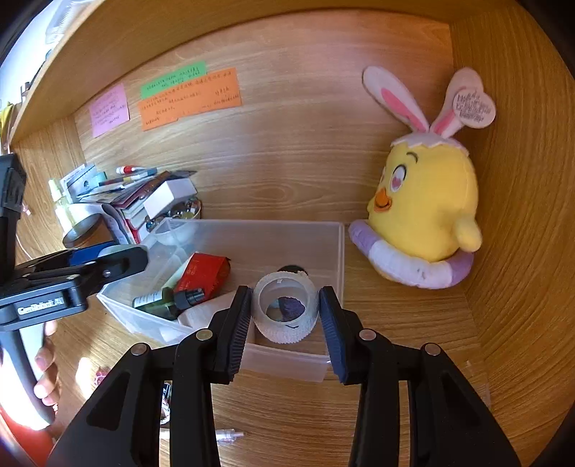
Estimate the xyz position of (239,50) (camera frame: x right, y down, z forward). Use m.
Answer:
(-0.062, -0.267, 0.227)

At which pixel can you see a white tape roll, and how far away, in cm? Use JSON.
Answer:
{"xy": [286, 311], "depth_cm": 11.8}

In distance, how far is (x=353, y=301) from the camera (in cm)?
24.7

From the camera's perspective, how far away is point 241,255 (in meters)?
0.31

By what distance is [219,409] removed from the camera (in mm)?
158

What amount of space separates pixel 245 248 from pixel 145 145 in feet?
0.98

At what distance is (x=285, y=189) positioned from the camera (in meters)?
0.36

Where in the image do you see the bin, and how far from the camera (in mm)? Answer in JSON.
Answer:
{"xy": [288, 361], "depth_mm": 146}

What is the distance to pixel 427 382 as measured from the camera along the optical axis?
0.05 m

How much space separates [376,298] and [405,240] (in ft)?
0.29

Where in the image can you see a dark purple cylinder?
(293, 269)

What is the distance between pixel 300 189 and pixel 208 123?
186mm

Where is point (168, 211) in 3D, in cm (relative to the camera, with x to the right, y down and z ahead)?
(-20.3, -4.8, 35.4)

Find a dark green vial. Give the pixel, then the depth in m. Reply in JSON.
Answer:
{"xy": [167, 300], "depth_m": 0.220}

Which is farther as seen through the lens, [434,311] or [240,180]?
[240,180]

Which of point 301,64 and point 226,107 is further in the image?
point 226,107

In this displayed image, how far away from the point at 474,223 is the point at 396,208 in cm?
8.4

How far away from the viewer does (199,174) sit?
367mm

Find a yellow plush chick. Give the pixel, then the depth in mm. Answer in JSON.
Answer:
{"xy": [428, 216], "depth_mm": 173}

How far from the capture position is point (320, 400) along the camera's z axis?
161mm

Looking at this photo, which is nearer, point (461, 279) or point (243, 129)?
point (461, 279)

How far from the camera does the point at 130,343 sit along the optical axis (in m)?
0.22
